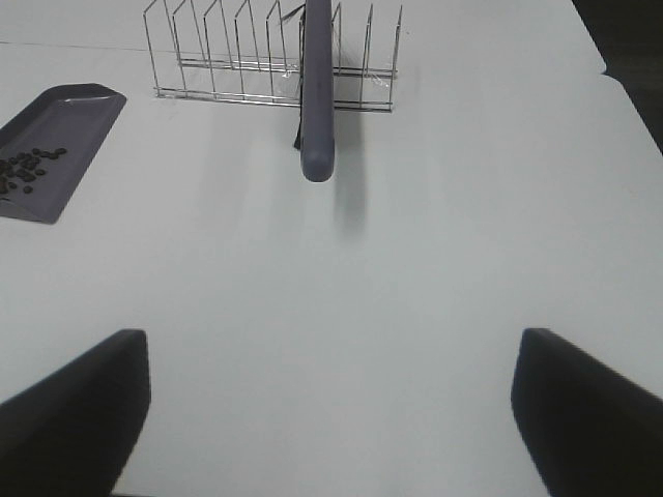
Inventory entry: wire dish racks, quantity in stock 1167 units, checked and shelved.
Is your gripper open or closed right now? Wide open
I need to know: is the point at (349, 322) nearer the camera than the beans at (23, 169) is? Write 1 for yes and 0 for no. 1
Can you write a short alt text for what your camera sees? A pale tabletop with a wire rack at the back and a grey tray of small dark pieces at the left, seen between two dark gripper fingers.
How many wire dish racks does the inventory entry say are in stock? 1167 units
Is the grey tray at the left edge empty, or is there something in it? It isn't empty; some small dark pieces are lying in it.
